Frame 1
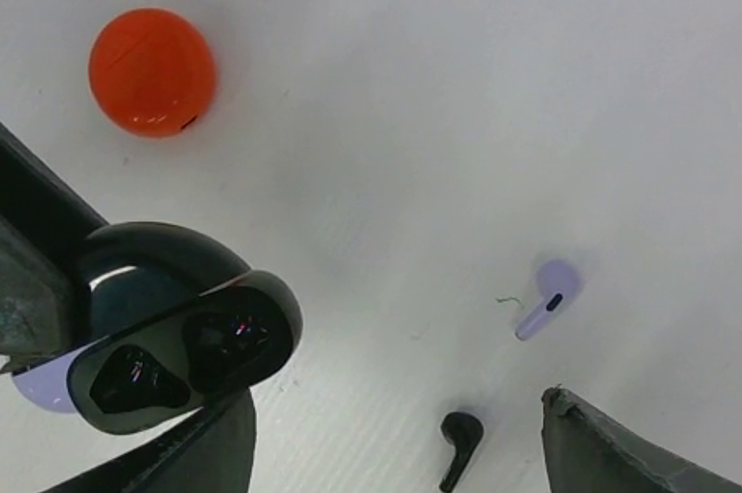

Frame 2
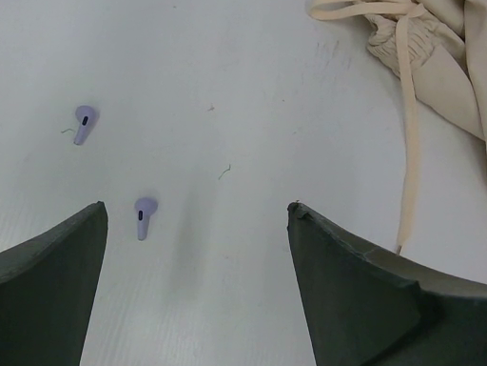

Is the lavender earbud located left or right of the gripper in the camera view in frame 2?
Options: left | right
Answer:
left
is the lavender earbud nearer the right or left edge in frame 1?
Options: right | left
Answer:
right
